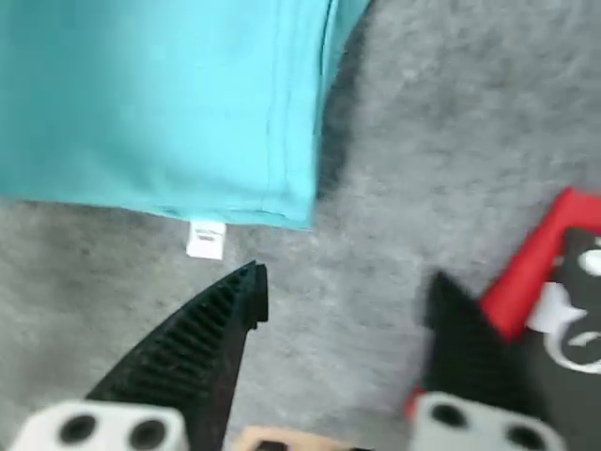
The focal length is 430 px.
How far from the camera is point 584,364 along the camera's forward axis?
167mm

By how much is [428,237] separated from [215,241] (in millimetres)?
97

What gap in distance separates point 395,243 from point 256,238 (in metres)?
0.064

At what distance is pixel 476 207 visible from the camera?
186 millimetres

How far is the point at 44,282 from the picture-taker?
21.5 cm

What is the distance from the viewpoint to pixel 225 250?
0.202 metres

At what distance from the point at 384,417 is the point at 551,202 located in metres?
0.139

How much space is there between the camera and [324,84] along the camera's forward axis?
0.550 ft

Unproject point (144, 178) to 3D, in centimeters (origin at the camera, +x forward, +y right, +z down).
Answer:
(19.1, -6.7, -1.8)

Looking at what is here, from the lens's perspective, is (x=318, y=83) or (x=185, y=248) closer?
(x=318, y=83)

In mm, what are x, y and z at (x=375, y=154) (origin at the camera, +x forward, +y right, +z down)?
(182, 34, -28)

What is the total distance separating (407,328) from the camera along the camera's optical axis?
21.0 centimetres

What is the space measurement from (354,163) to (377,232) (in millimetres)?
34

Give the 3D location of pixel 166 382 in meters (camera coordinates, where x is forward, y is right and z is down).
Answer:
(0.085, -0.026, 0.033)

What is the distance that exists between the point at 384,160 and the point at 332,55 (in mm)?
48

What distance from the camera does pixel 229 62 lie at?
0.563 ft

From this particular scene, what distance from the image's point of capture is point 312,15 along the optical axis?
162mm

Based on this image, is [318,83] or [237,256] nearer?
[318,83]

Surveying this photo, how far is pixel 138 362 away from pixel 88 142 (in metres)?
0.130

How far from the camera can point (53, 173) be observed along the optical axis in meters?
0.193
